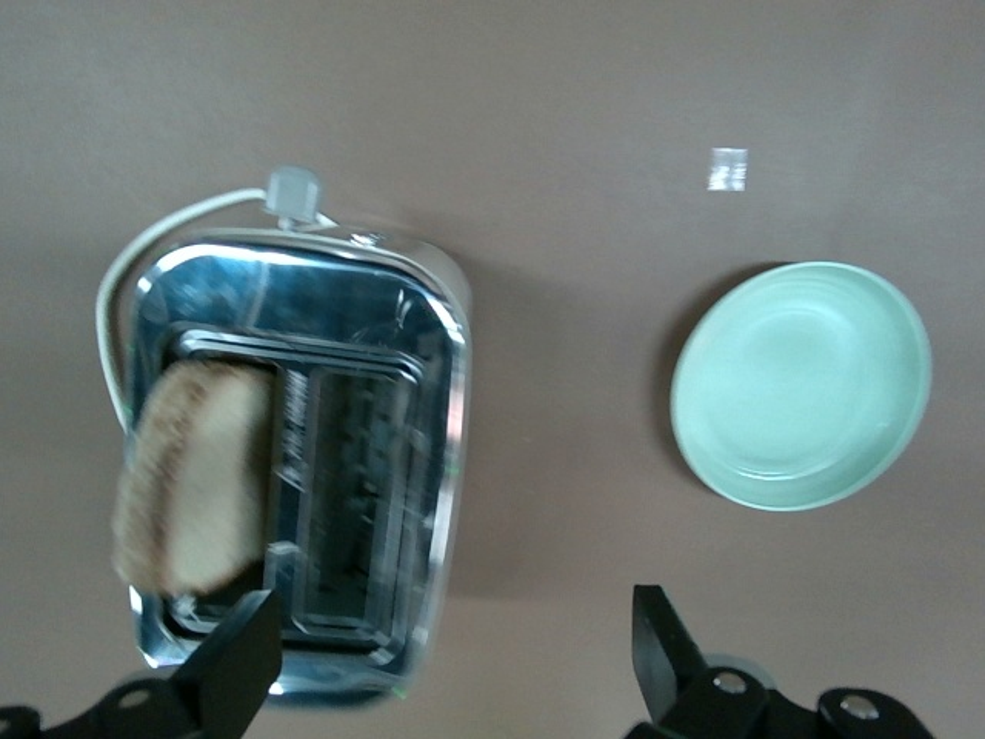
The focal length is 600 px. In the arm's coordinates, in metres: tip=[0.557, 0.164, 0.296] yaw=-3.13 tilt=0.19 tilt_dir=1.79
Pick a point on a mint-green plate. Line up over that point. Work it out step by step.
Mint-green plate: pixel (802, 385)
Where the gripper would land: (465, 437)
Gap right in the image: about 0.264 m
Gap up in the image: about -0.034 m (as if seen from straight overhead; perspective puts the point's pixel above the landing spot)
Image right, in the arm's axes = (cos(yaw), sin(yaw)) = (cos(-3.13), sin(-3.13)) = (-1.000, -0.012)
Image up, in the arm's axes = (-sin(yaw), cos(yaw)) = (0.012, -1.000)
Move = gap right * image right + gap up * image up = 0.264 * (-1.000, -0.012) + (-0.034) * (0.012, -1.000) = (-0.264, 0.031) m
Goal = tip + move = (0.557, 0.164) + (-0.264, 0.031) = (0.293, 0.195) m
Distance to move = sqrt((-0.264)^2 + 0.031^2) = 0.266 m
Lined up before moving (within 0.02 m)? 0.266 >= 0.02, so no
